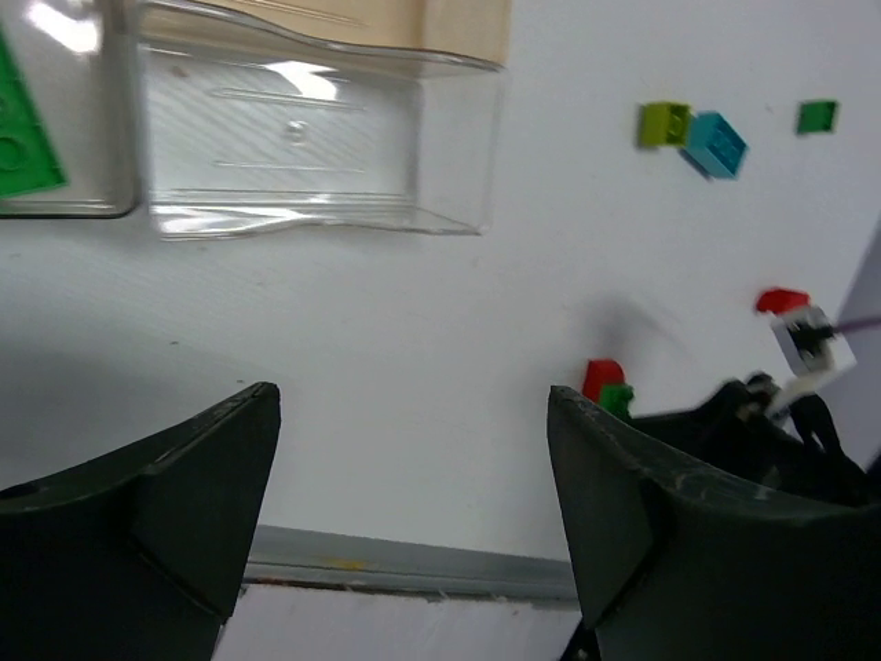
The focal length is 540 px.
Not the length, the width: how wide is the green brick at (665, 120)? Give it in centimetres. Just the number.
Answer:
3.9
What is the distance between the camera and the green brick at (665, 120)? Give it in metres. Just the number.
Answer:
0.403
